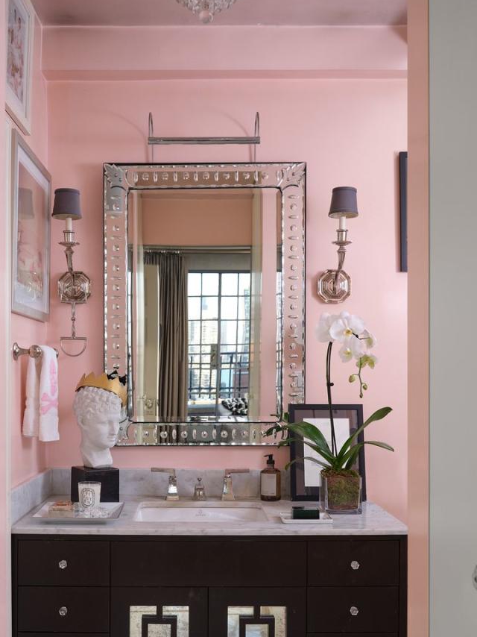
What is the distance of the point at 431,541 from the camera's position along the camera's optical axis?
1.26 m

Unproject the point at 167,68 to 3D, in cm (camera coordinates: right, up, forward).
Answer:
(-29, 99, 271)

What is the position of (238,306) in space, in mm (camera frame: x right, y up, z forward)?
(0, 47, 2694)

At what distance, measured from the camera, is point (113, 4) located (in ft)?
8.38

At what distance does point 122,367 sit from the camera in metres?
2.67

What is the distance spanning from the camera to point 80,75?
8.95 feet

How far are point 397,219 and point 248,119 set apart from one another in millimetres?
741

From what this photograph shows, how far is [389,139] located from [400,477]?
1390mm

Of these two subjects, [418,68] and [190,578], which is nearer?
[418,68]

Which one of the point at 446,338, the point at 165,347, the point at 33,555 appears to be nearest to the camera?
the point at 446,338

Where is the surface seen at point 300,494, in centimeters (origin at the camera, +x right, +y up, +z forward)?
(24, -68, 253)

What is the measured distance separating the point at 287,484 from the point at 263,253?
94cm

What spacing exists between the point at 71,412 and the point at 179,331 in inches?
21.8

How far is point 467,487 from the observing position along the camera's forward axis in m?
1.11

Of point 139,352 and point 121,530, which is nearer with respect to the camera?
point 121,530

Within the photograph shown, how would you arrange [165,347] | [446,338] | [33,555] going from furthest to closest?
1. [165,347]
2. [33,555]
3. [446,338]

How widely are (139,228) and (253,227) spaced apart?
0.47m

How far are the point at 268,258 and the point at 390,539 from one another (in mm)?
1199

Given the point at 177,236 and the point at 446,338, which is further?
the point at 177,236

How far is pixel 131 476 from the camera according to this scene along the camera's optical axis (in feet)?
8.63

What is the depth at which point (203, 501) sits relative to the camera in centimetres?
258

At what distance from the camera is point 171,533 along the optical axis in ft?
6.93

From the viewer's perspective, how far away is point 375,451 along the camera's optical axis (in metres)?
2.70
